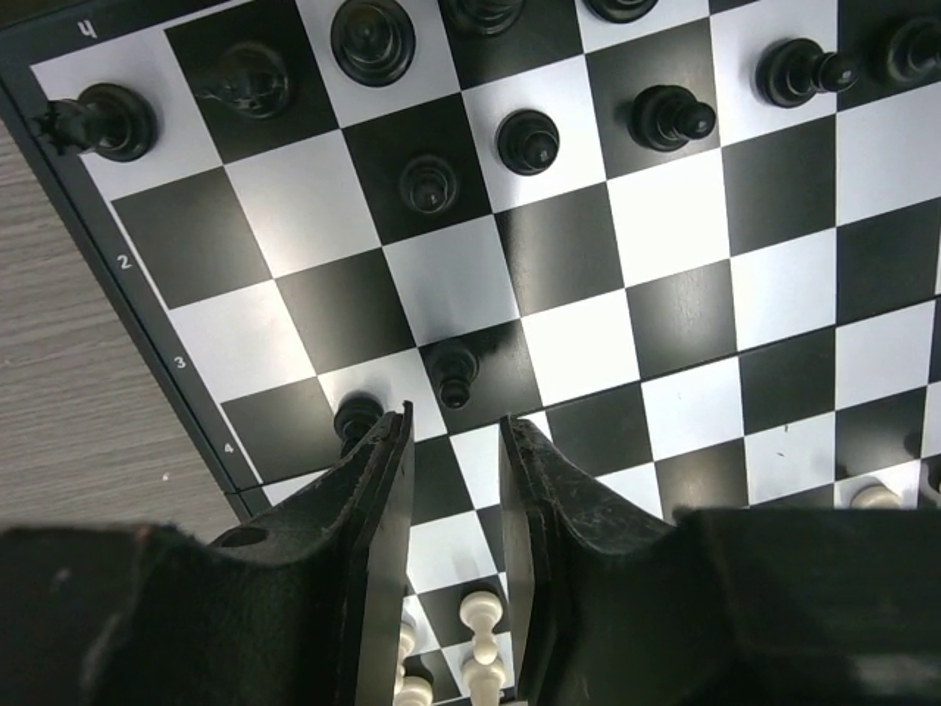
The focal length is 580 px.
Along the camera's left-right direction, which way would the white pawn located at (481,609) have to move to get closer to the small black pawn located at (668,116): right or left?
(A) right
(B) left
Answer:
(A)
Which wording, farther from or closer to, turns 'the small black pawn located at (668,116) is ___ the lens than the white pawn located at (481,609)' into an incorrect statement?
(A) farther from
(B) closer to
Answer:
(A)
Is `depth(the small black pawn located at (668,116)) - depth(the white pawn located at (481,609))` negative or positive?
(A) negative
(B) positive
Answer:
(A)
